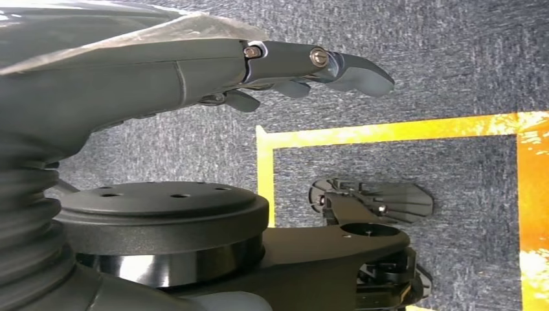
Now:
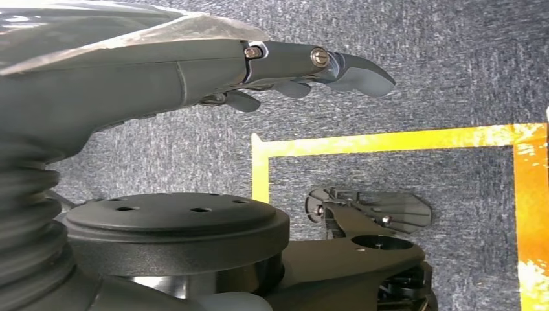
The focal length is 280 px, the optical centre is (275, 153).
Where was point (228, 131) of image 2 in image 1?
[233, 123]
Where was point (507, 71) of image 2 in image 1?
[512, 58]
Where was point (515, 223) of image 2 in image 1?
[517, 213]
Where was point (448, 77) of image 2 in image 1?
[451, 65]
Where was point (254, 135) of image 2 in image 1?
[258, 126]
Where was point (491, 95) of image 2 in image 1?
[495, 83]
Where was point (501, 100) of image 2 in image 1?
[505, 88]
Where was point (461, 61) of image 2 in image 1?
[464, 49]
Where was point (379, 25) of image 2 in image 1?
[381, 13]
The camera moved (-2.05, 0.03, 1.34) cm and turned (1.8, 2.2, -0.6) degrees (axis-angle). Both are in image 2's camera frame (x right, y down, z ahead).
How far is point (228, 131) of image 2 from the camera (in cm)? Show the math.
Same point in image 1: (233, 123)
Lens distortion: small
Without the rotation = (233, 123) rotated by (-1.8, -2.2, 0.6) degrees = (222, 131)
Disparity in x = 222 - 228 = -6 px, too small to triangulate
Estimated depth ≈ 81.2 cm
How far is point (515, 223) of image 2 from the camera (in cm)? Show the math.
Same point in image 1: (517, 213)
Lens distortion: small
Without the rotation = (517, 213) rotated by (-1.8, -2.2, 0.6) degrees = (500, 223)
Disparity in x = 500 - 515 = -15 px
Pixels from centre = 500 - 275 = 225 px
Depth = (focal length × move right - pixels from centre × move ahead) / disparity = (280 × (-2.05) - 225 × 1.34) / (-15) = (-574 - 301.5) / (-15) = -875.5 / (-15) = 58.4 cm
